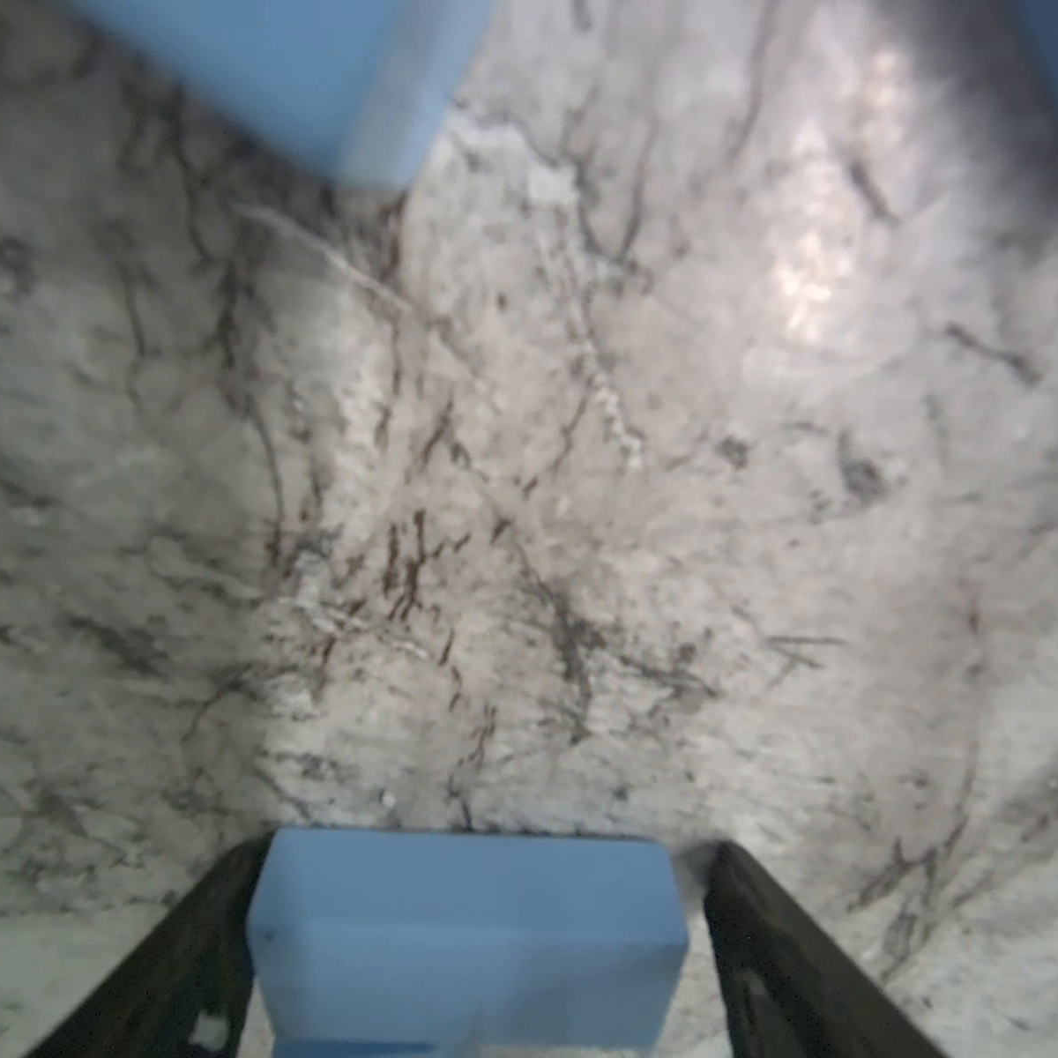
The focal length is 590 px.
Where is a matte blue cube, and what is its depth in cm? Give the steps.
Location: (421, 942)
Endpoints: (249, 943), (686, 933)
Apparent size = sqrt((686 - 249)^2 + (943 - 933)^2) = 437 px
Actual size ≈ 5.9 cm
Depth = focal length * actual size / apparent size = 590 * 5.9 / 437 = 8.0 cm
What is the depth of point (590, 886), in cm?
8.3
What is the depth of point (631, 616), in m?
0.073
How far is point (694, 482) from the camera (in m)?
0.065
